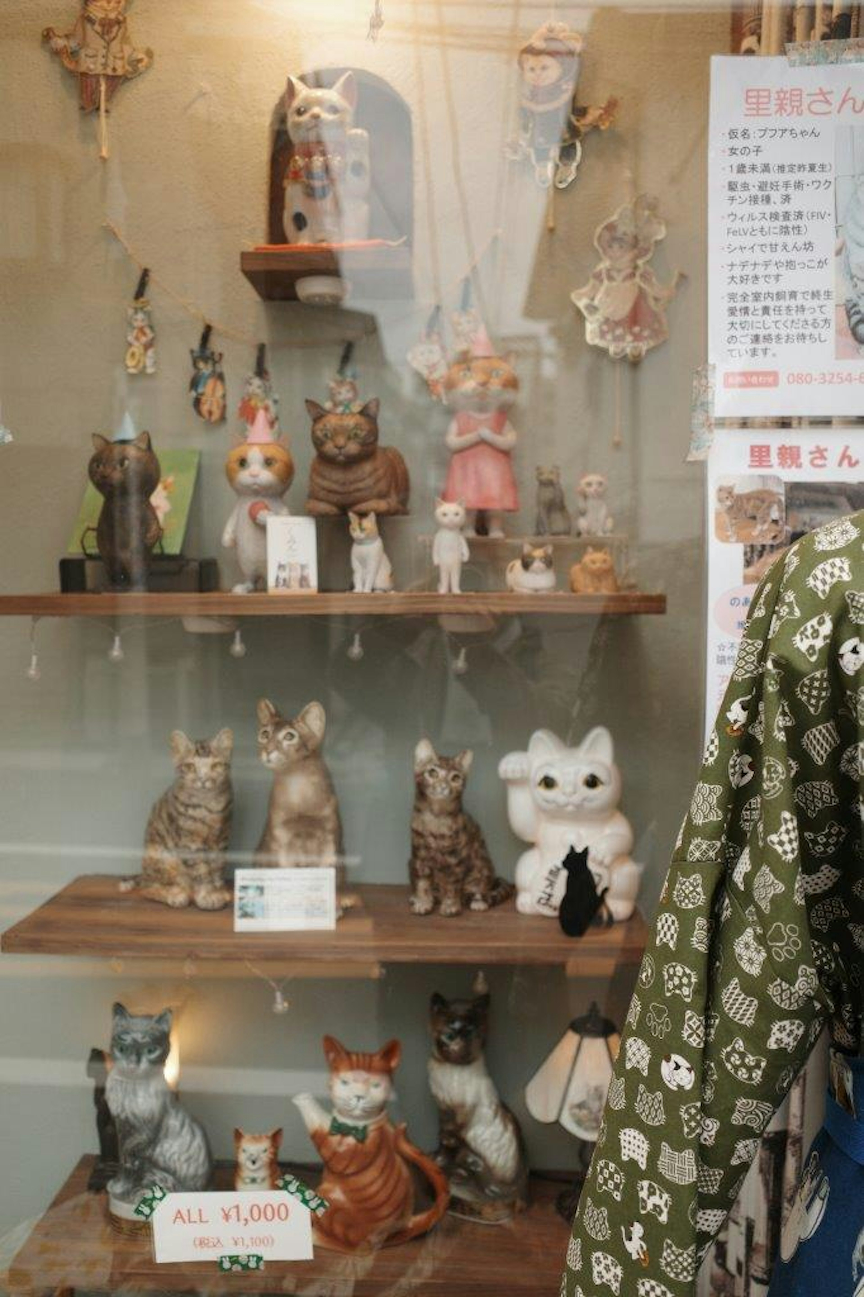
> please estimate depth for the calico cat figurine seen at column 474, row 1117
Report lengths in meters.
Approx. 1.78 meters.
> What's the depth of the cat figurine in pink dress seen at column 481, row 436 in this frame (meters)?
Approx. 1.75 meters.
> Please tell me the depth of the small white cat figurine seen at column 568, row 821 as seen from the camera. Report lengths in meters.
Approx. 1.76 meters.
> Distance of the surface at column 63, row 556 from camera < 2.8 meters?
Yes.
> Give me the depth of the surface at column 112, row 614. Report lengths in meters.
Approx. 1.78 meters.
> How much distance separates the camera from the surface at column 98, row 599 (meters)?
Approx. 1.77 meters.
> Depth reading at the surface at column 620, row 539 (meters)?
Approx. 1.76 meters.
